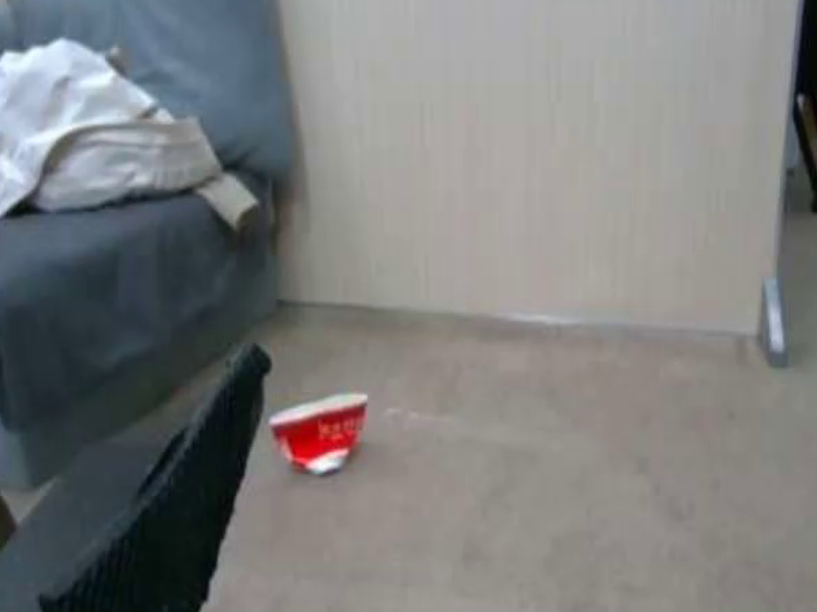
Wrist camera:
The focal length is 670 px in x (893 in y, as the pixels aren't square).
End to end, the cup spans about thirteen centimetres.
